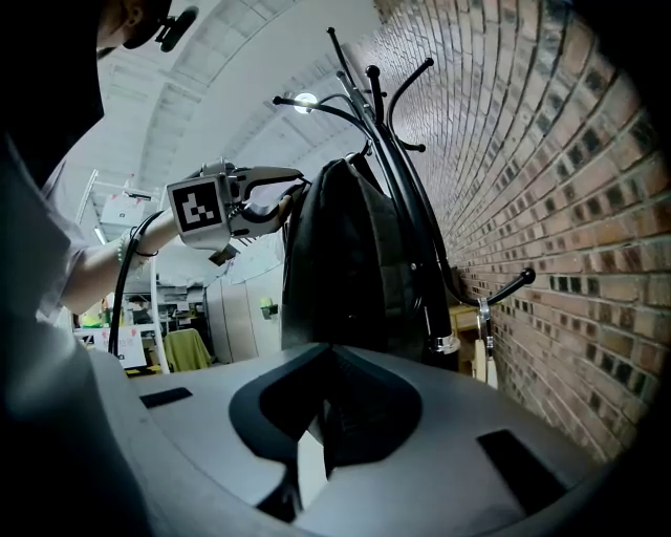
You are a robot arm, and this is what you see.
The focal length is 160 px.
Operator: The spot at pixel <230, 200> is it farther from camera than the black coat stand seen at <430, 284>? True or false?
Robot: false
